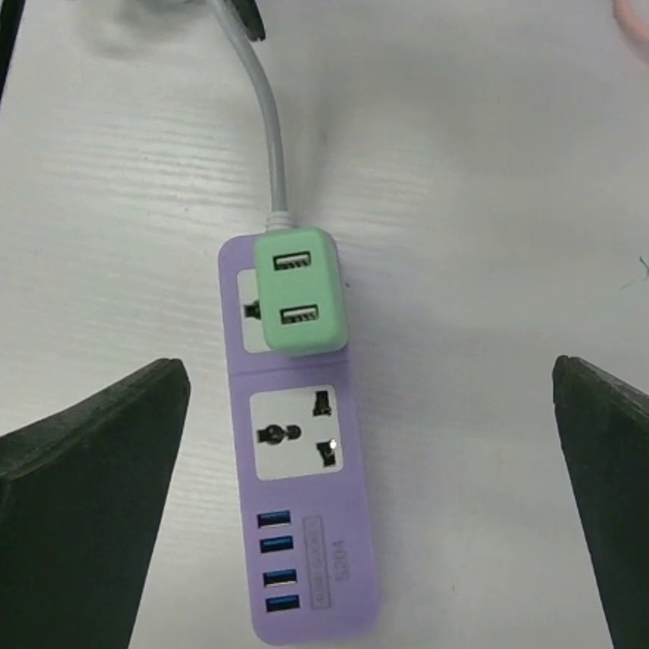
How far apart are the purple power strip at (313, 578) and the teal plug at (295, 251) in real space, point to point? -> 4.9 inches
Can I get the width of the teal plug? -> 1.1 inches
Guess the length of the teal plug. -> 1.6 inches
